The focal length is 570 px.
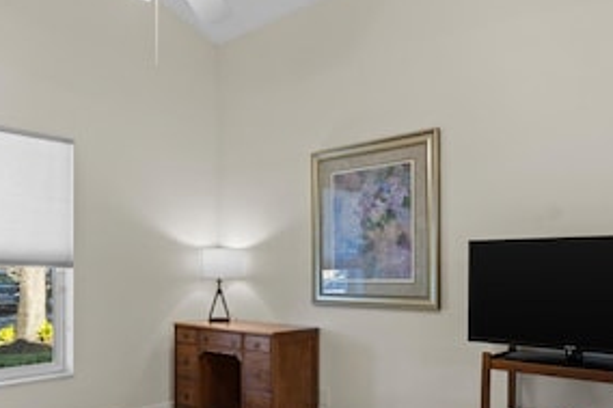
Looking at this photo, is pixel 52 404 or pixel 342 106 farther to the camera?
pixel 342 106

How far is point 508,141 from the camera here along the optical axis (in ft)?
11.5

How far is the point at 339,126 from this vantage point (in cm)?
424

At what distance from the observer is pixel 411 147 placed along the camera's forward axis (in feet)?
12.7

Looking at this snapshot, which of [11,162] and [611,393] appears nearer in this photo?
[611,393]

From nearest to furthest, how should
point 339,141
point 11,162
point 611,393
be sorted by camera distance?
point 611,393, point 11,162, point 339,141

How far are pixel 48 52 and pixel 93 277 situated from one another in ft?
5.19

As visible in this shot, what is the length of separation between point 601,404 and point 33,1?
4.12 metres

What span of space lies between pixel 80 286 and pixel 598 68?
334 centimetres

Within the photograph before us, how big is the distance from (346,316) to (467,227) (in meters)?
1.03

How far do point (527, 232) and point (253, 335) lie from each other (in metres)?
1.78

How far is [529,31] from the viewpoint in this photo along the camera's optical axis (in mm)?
3511

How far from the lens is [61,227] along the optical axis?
381cm

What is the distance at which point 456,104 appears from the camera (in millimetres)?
3726

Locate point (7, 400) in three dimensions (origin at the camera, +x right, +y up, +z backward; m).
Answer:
(-1.94, -1.27, -3.34)

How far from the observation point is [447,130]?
3.74 m

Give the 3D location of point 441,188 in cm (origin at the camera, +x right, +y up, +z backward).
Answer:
(78, 6, -370)

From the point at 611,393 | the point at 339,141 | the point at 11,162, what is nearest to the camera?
the point at 611,393

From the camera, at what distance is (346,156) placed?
416cm

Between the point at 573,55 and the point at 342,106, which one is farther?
the point at 342,106

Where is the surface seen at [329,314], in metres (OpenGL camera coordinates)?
(0.14, -0.81, -4.17)

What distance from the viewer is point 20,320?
3691 mm

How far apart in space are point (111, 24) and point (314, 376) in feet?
9.87
